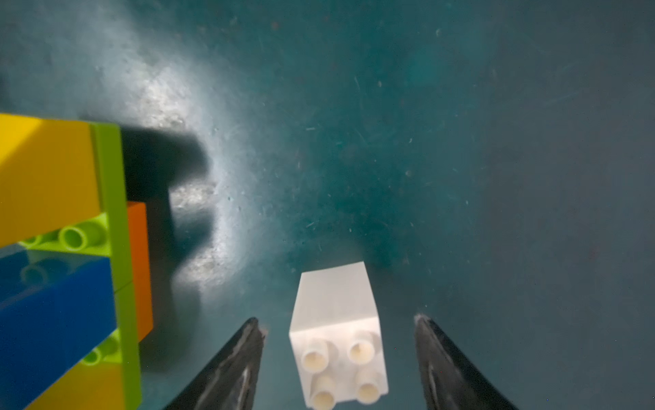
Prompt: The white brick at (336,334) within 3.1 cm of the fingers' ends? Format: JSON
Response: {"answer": true}

